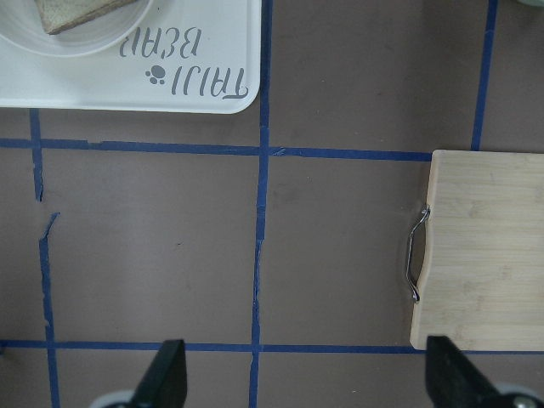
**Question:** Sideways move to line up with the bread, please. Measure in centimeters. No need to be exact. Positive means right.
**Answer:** -23

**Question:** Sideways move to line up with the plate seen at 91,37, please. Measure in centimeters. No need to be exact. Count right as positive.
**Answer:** -20

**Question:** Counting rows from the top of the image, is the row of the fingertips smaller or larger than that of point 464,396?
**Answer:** smaller

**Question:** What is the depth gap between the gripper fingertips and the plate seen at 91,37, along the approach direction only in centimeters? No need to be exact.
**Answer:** 26

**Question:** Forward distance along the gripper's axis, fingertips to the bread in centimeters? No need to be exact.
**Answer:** 26

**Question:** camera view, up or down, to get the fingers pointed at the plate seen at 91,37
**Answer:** up

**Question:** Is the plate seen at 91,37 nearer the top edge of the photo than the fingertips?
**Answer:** yes

